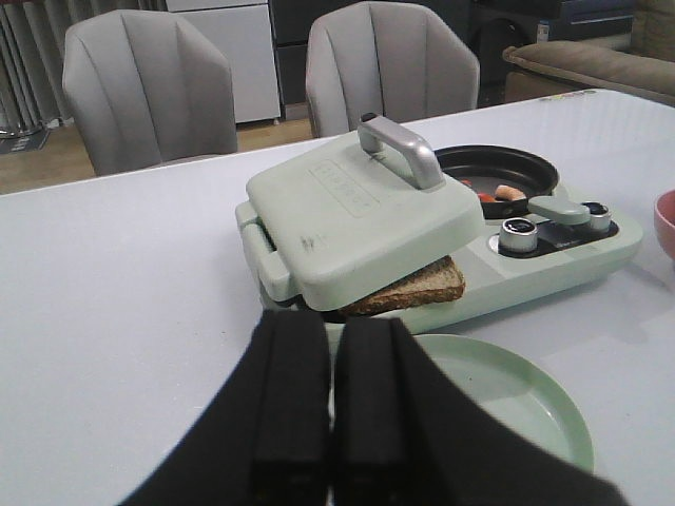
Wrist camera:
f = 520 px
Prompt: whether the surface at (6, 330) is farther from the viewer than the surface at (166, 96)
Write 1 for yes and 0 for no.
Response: 0

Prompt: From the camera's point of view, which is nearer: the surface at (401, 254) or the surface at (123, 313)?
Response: the surface at (401, 254)

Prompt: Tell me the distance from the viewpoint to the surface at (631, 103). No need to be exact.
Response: approx. 101 cm

